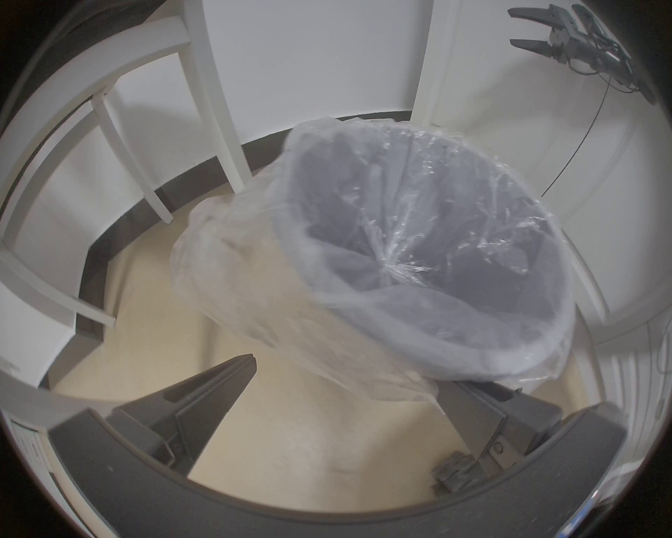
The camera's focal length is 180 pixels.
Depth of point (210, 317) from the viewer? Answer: 30.0cm
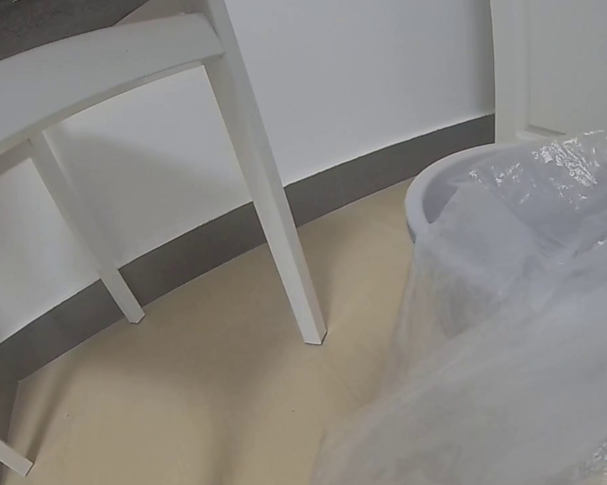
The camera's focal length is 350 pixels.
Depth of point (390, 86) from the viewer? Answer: 74.1cm
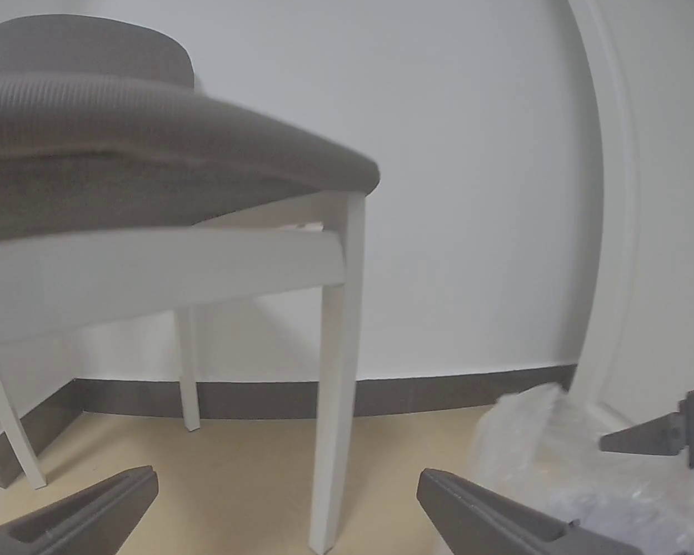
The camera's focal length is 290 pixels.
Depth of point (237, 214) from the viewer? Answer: 30.2cm
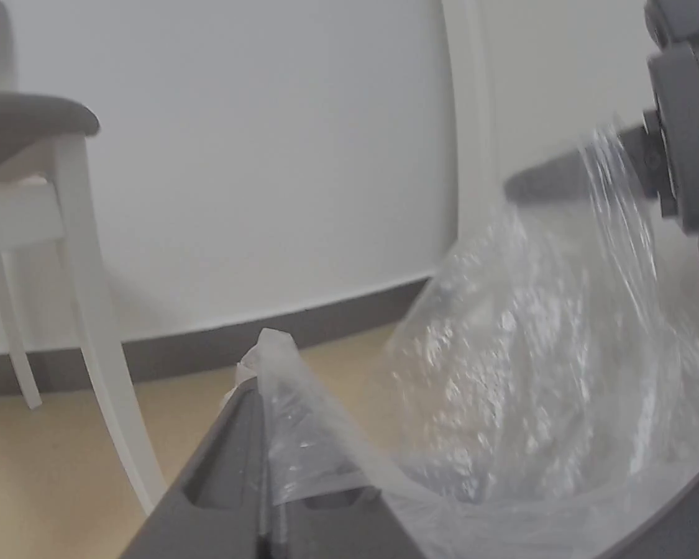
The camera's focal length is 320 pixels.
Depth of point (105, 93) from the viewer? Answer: 35.8cm
